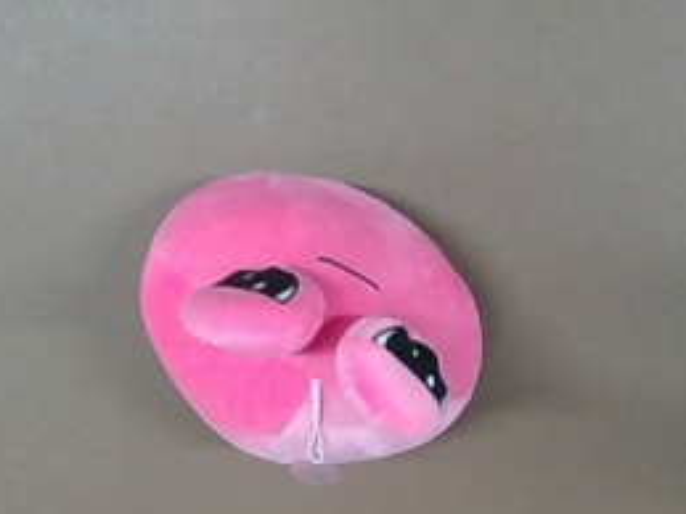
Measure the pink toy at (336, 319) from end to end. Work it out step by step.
True span ≈ 17.7 cm
Opposite edges: (144, 319), (478, 319)
Apparent span = 478 - 144 = 334 px
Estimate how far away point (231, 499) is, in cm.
63.6
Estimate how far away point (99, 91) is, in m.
0.601
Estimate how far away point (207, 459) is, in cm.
63.3
